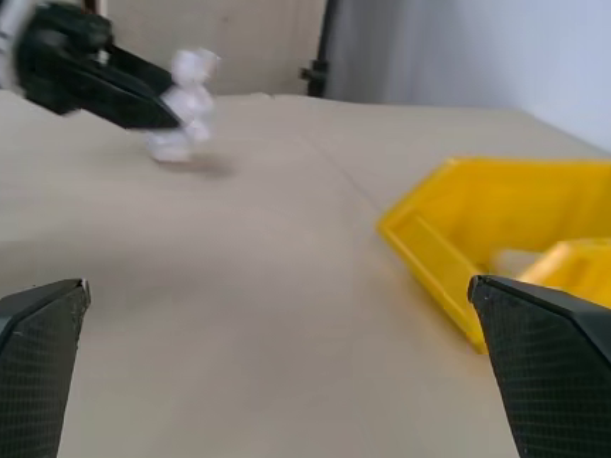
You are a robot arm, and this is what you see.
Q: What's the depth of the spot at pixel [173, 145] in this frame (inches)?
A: The range from the camera to the spot at pixel [173, 145] is 18.7 in.
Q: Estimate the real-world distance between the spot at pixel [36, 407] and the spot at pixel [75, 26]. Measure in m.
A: The Euclidean distance from the spot at pixel [36, 407] to the spot at pixel [75, 26] measures 0.298 m.
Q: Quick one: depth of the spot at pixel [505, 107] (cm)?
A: The range from the camera to the spot at pixel [505, 107] is 91.9 cm.
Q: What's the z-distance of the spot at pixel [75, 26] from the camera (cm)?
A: The distance between the lens and the spot at pixel [75, 26] is 31.7 cm.
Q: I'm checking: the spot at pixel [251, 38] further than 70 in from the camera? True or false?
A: False.
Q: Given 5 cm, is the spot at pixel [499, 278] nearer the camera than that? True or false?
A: False.
